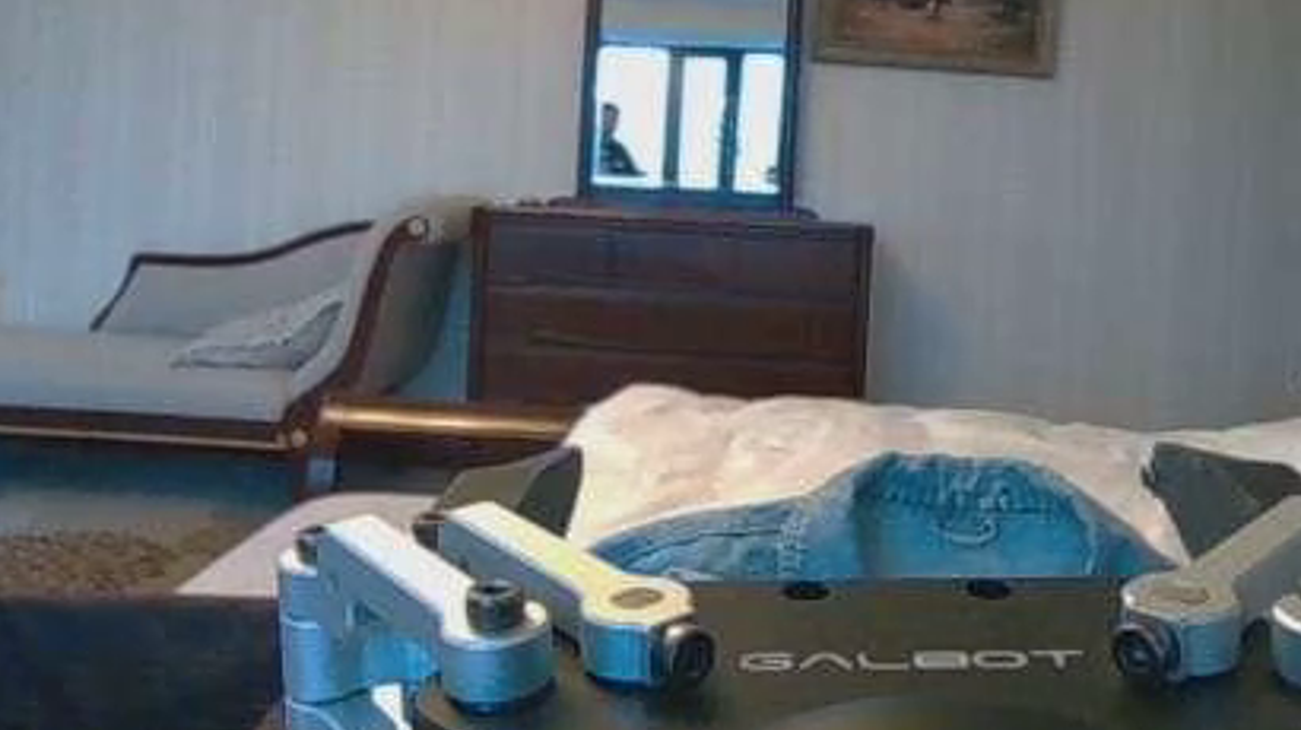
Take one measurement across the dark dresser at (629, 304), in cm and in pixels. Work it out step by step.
Actual size ≈ 112.7 cm
Opposite edges: (474, 304), (867, 304)
Apparent size = 867 - 474 = 393 px
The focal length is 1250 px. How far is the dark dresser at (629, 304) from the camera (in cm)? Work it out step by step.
Distance from the camera = focal length × actual size / apparent size = 1250 × 112.7 / 393 = 358.5 cm
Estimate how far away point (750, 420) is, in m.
1.92
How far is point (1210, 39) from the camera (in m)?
4.12
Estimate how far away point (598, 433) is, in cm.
176.1
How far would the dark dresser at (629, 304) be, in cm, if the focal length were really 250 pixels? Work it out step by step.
Distance from the camera = focal length × actual size / apparent size = 250 × 112.7 / 393 = 71.7 cm
